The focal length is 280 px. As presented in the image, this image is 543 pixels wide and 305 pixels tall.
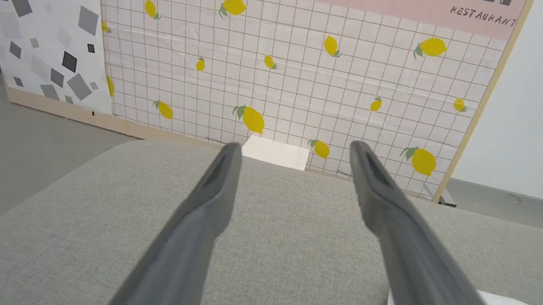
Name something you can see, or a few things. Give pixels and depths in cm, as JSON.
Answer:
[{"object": "grid-patterned panel", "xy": [290, 80], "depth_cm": 89.0}]

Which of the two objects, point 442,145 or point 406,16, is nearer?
point 406,16

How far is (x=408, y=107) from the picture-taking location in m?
0.837

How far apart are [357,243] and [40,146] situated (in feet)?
4.026

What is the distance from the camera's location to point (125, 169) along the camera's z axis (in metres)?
0.409

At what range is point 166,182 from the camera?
0.394 m

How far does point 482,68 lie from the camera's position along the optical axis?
735 millimetres

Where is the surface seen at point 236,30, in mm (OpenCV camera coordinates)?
(-112, -389, 852)

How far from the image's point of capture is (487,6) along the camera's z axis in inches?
26.21

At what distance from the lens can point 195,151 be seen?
493 mm

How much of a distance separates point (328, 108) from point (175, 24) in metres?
0.576

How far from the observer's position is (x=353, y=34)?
2.553 feet

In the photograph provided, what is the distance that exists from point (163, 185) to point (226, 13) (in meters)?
0.657

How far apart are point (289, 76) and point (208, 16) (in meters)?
0.319

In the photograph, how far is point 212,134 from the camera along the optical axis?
1.070 m

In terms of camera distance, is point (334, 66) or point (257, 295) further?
point (334, 66)

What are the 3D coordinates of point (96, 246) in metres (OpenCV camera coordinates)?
(-0.175, 0.094, 0.287)

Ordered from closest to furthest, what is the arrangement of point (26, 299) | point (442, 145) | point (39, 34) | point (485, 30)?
point (26, 299) → point (485, 30) → point (442, 145) → point (39, 34)
